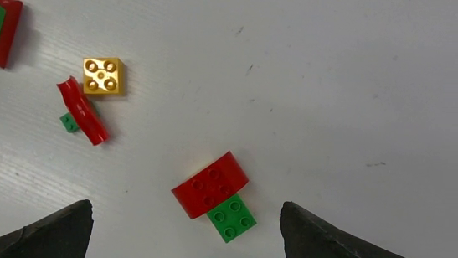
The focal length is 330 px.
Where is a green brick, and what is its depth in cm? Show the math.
Position in the image: (232, 217)
Endpoints: (221, 203), (242, 233)
Apparent size = √((242 − 221)² + (233 − 203)²) = 37 px
Physical size ≈ 3.1 cm
Depth = focal length × physical size ÷ apparent size = 330 × 3.1 ÷ 37 = 27.6 cm
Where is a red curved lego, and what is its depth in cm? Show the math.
Position in the image: (209, 188)
Endpoints: (182, 206), (240, 167)
Apparent size = √((240 − 182)² + (206 − 167)²) = 70 px
Physical size ≈ 6.0 cm
Depth = focal length × physical size ÷ apparent size = 330 × 6.0 ÷ 70 = 28.3 cm
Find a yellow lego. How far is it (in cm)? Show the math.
Position in the image: (103, 72)
Endpoints: (84, 76), (123, 76)
Apparent size = 123 − 84 = 39 px
Physical size ≈ 3.4 cm
Depth = focal length × physical size ÷ apparent size = 330 × 3.4 ÷ 39 = 28.8 cm
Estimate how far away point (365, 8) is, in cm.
30.3
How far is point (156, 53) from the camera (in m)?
0.305
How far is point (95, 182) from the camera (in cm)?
31.2
